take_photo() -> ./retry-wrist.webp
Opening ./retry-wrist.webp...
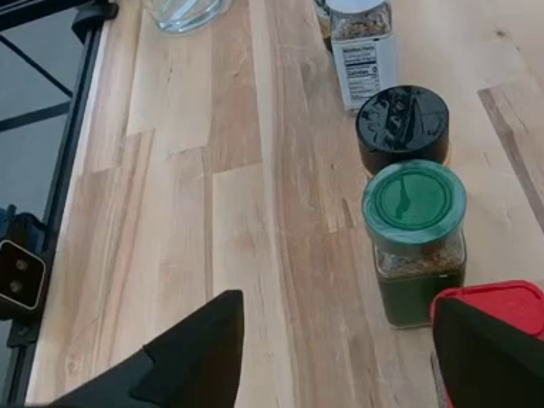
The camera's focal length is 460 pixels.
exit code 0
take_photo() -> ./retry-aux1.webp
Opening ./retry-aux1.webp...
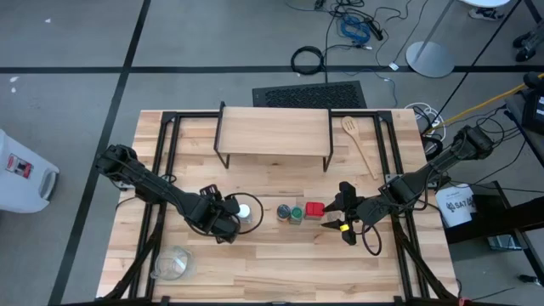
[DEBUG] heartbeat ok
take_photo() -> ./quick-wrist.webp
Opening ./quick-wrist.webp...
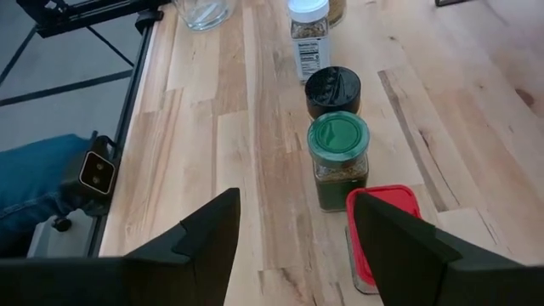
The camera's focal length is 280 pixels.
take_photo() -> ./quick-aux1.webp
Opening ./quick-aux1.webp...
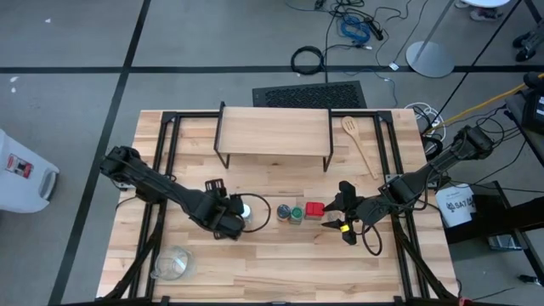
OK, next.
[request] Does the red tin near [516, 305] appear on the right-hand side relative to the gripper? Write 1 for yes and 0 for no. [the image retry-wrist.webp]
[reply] 1
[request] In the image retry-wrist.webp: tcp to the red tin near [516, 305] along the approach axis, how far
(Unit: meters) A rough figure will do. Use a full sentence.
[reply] Along the tool axis, the red tin near [516, 305] sits beyond the tool tip by 0.07 metres.
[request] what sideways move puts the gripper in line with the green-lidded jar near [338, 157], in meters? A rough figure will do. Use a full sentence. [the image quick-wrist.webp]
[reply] The sideways correction needed to align the end effector with the green-lidded jar near [338, 157] is 0.03 metres right.
